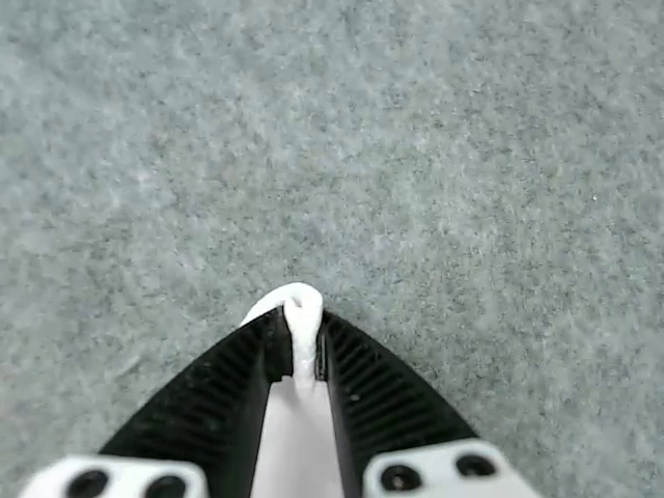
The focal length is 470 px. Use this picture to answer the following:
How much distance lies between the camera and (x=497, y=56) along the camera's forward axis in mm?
177

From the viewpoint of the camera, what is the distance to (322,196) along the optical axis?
0.508ft

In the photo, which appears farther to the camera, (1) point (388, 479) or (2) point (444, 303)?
(2) point (444, 303)

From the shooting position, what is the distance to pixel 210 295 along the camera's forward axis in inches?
5.60

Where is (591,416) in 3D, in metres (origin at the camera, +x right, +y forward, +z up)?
(0.095, 0.165, -0.061)

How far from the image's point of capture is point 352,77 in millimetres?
164

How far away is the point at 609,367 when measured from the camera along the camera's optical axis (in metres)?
0.170

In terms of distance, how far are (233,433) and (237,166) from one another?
88 mm

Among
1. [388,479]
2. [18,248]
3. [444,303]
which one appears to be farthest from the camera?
[444,303]

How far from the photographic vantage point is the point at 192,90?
0.496 ft

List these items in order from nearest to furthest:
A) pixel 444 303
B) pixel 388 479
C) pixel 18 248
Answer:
pixel 388 479 → pixel 18 248 → pixel 444 303

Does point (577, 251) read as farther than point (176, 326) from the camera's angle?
Yes

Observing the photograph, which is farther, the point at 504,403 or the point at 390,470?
the point at 504,403

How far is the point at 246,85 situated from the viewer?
0.510ft

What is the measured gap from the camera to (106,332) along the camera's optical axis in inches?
5.32

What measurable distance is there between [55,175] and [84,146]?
0.012m

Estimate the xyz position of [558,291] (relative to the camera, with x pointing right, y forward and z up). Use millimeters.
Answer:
(86, 170, -17)

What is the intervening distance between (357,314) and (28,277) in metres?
0.097

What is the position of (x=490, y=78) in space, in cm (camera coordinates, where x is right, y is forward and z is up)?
(6.3, 17.5, 6.1)

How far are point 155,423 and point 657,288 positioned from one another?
0.183 meters

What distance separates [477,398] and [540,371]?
0.026 meters

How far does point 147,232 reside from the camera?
0.141m

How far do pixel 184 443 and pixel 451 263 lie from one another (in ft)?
0.357
